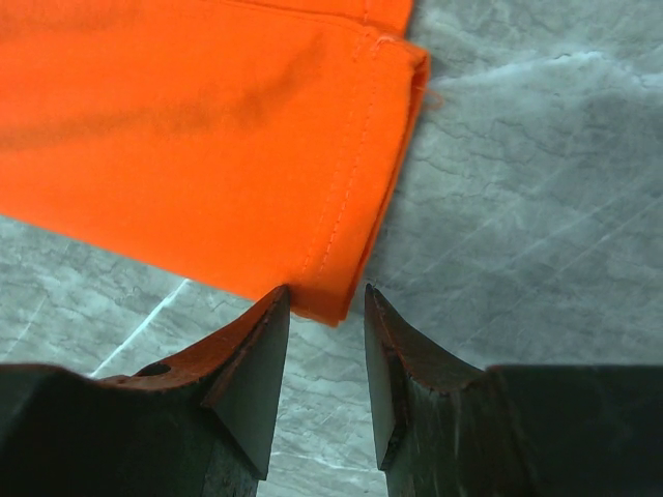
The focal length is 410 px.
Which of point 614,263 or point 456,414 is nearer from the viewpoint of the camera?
point 456,414

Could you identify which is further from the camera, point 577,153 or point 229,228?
point 229,228

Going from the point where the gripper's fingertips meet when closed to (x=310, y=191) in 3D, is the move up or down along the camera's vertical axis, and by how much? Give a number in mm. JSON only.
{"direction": "up", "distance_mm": 38}

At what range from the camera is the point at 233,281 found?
162 mm

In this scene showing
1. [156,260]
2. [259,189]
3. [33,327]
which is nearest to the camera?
[259,189]

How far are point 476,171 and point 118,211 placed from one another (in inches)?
5.37

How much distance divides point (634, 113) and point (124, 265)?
19.6 cm

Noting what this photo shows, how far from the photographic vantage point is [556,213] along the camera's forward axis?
0.436ft

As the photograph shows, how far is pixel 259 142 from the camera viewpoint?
0.459 feet

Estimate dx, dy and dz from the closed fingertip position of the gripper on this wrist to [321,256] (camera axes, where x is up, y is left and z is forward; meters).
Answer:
(0.015, 0.001, 0.000)

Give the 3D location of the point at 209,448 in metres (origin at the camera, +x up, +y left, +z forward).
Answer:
(-0.033, 0.021, 0.065)

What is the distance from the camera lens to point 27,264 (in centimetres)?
19.0

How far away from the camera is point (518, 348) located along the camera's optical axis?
0.510ft

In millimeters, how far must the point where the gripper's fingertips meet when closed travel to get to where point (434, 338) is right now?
48

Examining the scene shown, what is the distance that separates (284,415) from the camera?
19.5 centimetres

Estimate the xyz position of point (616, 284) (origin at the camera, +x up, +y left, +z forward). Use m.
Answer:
(-0.013, -0.095, 0.138)

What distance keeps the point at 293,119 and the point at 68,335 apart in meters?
0.165

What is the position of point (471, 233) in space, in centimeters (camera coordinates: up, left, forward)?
(0.4, -4.6, 14.1)

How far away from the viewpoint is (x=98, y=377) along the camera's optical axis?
21.2 cm

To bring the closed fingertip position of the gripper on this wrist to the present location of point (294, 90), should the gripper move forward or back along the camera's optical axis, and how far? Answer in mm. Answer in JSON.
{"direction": "back", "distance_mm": 18}

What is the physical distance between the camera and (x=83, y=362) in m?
0.210

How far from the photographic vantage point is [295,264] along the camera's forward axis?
15.3 cm

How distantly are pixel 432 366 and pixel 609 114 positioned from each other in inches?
3.79

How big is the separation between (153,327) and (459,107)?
0.529 ft

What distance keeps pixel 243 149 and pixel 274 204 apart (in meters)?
0.022

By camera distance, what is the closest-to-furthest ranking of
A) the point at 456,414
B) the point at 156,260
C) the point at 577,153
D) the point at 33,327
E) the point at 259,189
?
the point at 456,414 → the point at 577,153 → the point at 259,189 → the point at 156,260 → the point at 33,327

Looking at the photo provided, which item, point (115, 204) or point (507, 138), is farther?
point (115, 204)
